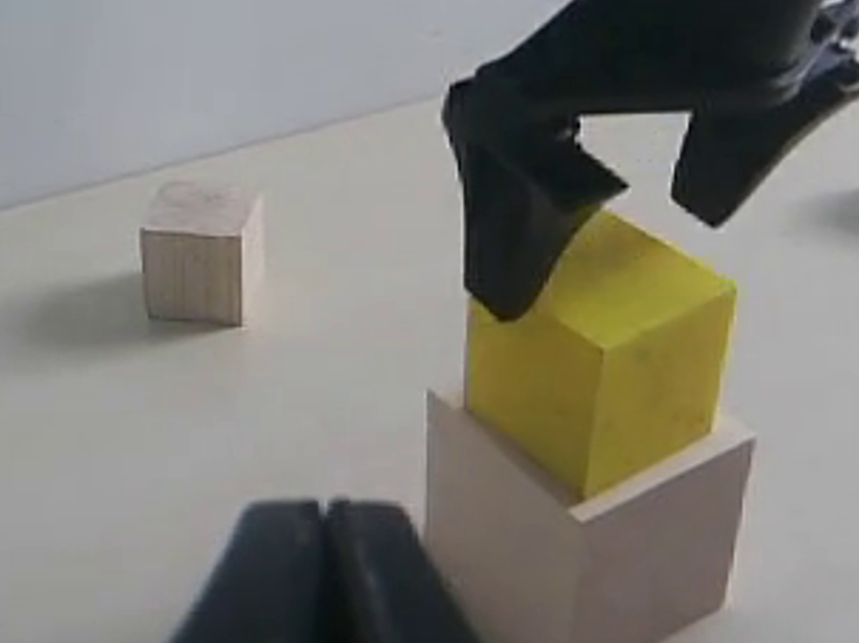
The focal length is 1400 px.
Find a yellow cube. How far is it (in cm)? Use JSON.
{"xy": [601, 382], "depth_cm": 41.9}
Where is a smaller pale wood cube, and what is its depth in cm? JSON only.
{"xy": [203, 231], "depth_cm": 64.9}
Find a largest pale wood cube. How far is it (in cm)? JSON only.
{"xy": [570, 587], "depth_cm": 45.3}
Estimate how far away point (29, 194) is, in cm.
77.5
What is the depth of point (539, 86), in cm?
39.4
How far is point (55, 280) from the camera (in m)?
0.71
